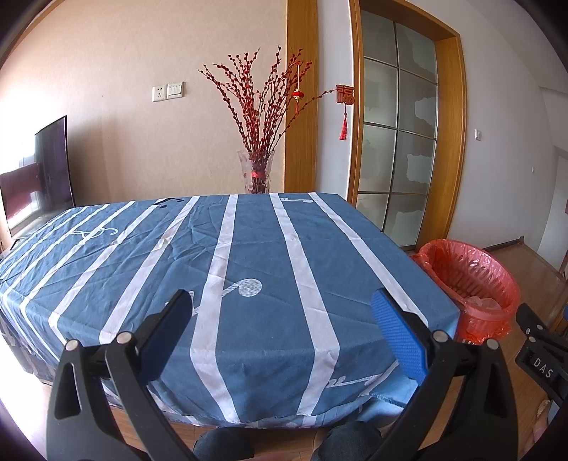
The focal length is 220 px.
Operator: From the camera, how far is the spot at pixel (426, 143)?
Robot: Approx. 140.6 cm
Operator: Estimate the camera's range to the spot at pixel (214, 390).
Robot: Approx. 21.6 cm
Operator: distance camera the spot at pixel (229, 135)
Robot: Approx. 97.7 cm
